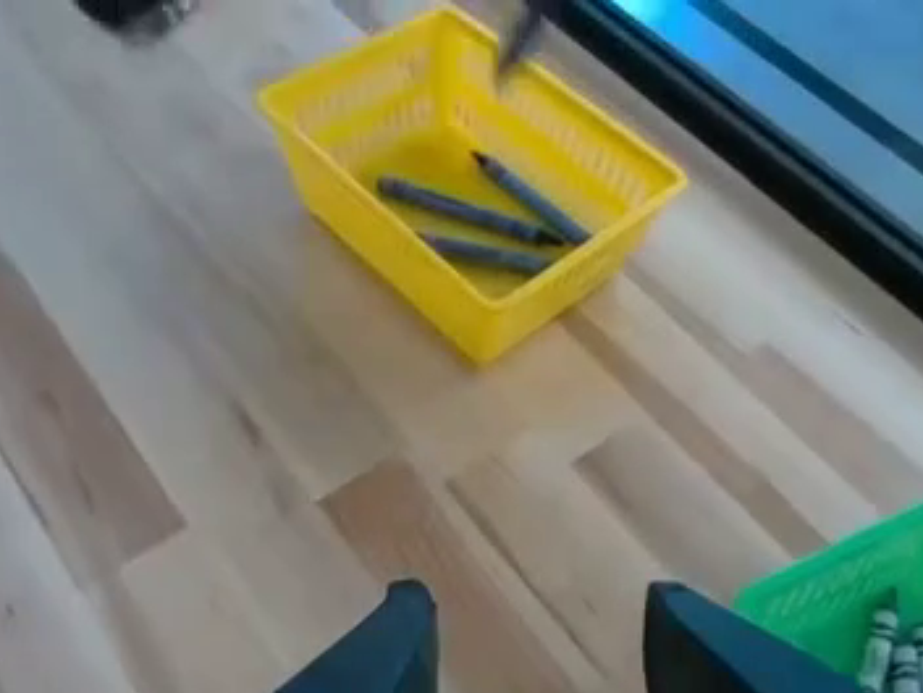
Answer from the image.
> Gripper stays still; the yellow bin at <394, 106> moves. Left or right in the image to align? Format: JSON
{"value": "right"}
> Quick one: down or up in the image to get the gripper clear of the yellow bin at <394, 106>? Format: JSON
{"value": "down"}
